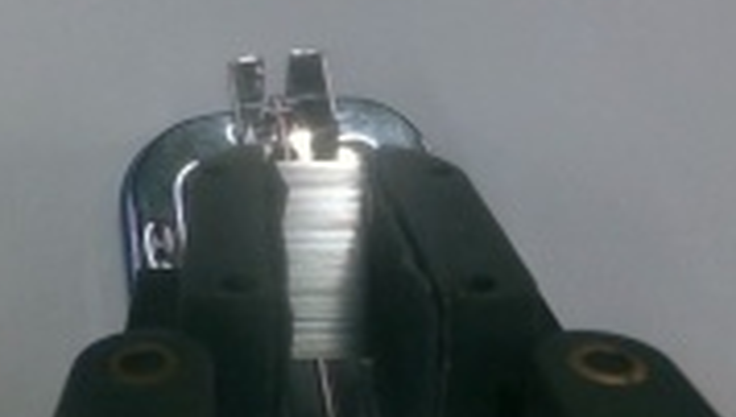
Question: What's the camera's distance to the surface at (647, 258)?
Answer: Estimated at 17.2 centimetres.

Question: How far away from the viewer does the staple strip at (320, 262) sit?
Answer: About 9.9 centimetres.

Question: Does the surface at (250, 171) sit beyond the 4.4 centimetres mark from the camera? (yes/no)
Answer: yes

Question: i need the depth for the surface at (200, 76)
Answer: About 17.6 centimetres.

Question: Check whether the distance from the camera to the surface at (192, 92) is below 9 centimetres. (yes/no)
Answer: no

